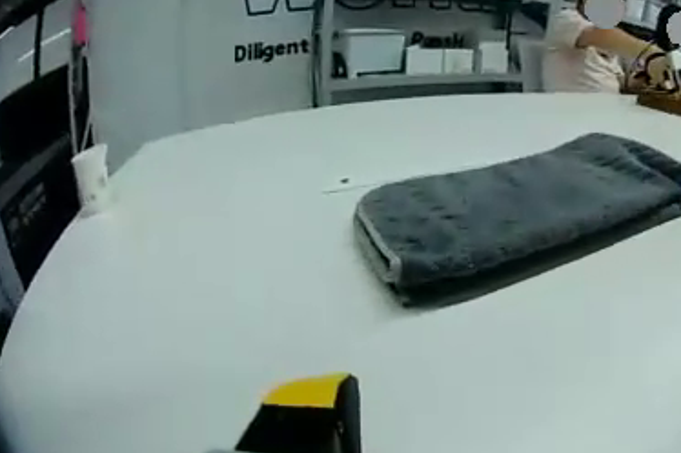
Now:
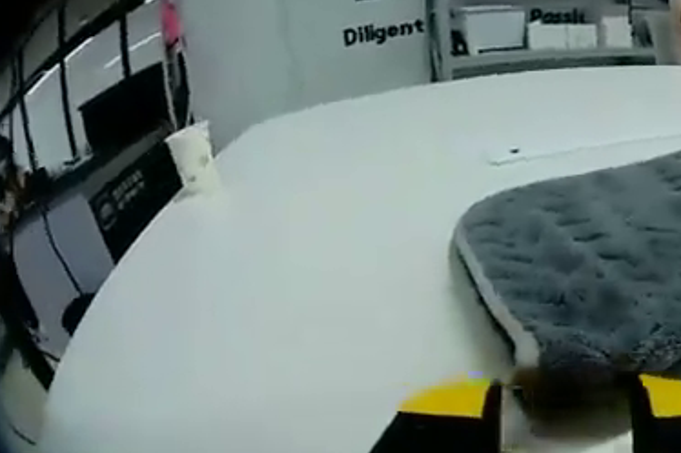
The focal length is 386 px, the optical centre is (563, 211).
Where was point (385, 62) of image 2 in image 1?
[270, 82]
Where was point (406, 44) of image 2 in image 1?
[292, 64]
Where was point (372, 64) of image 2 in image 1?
[258, 84]
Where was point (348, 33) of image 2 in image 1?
[238, 50]
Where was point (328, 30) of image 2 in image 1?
[221, 45]
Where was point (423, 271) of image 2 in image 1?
[256, 274]
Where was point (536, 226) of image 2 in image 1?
moved
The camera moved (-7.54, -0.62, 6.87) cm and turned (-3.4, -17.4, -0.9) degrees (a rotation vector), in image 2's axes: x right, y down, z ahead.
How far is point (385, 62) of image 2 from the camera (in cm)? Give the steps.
Same point in image 1: (270, 82)
Lens distortion: too large to triangulate
Depth ≈ 217.9 cm
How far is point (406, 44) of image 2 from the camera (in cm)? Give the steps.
Same point in image 1: (292, 64)
Lens distortion: too large to triangulate
Depth ≈ 219.6 cm
